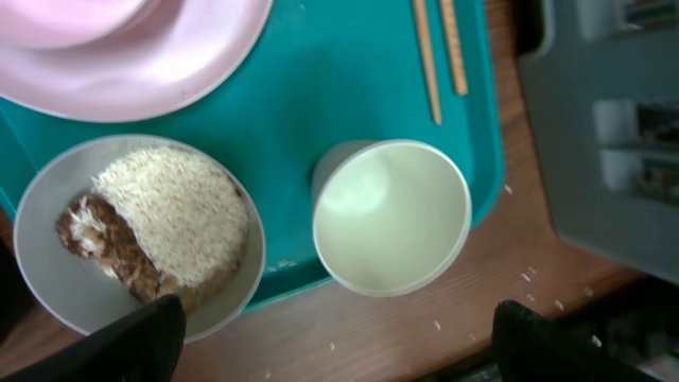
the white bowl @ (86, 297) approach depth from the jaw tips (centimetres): 7.1
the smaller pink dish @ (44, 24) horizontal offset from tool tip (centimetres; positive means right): -15.8
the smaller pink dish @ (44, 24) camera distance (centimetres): 18.2
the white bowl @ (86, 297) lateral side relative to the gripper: left
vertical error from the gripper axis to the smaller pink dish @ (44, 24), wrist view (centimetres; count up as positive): 7.2
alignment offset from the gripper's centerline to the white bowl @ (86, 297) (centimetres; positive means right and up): [-13.8, -6.1]
